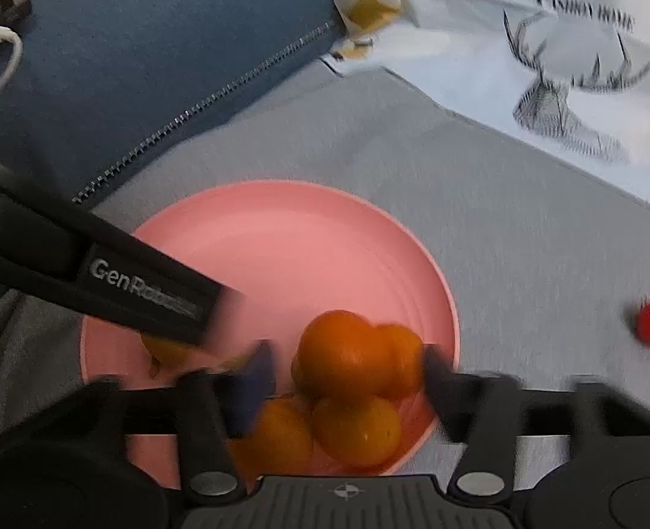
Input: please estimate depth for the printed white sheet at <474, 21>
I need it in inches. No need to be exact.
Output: About 18 inches.
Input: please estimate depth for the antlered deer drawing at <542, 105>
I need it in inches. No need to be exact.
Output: About 16 inches.
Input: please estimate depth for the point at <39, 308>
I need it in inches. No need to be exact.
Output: About 9 inches.
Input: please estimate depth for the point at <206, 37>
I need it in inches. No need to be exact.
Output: About 12 inches.
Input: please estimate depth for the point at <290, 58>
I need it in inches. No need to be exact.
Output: About 16 inches.
